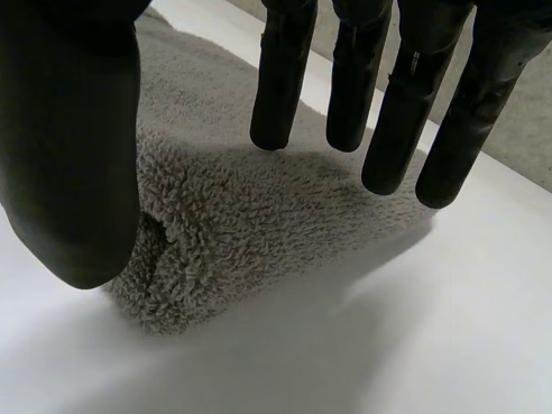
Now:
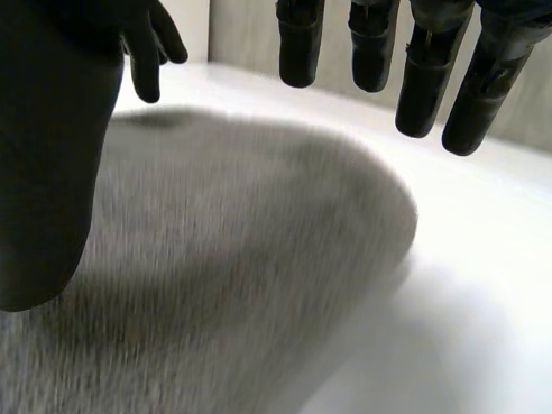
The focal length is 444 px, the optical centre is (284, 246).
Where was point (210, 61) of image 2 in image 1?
out of view
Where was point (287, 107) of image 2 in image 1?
[231, 29]
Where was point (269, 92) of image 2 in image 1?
[217, 11]
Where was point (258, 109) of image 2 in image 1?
[200, 21]
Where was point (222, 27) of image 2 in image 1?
out of view
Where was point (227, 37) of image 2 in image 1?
out of view
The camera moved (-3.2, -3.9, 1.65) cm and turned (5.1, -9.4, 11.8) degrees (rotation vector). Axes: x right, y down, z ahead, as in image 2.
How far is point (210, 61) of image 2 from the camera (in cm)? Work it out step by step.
Same point in image 1: out of view, so can't triangulate
Estimated depth ≈ 90.2 cm
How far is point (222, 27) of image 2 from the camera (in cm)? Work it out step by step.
Same point in image 1: out of view, so can't triangulate
Estimated depth ≈ 86.5 cm
